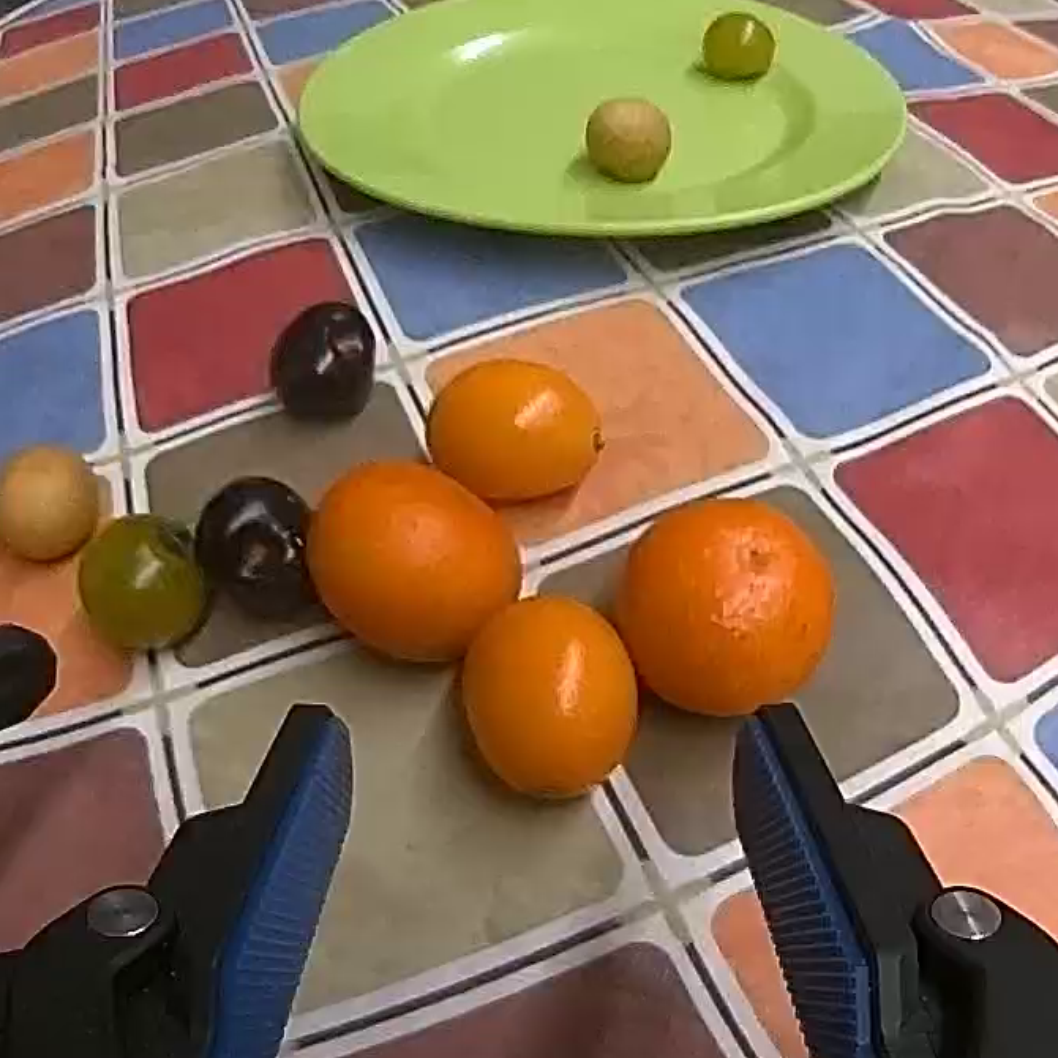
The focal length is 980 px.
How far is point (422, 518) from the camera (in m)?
0.172
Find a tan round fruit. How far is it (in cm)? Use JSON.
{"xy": [40, 491], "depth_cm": 19.9}
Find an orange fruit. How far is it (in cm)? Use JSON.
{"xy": [725, 605], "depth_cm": 16.2}
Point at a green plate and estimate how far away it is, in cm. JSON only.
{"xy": [461, 106], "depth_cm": 35.4}
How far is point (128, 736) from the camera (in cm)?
17.8
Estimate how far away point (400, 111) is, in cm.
34.4
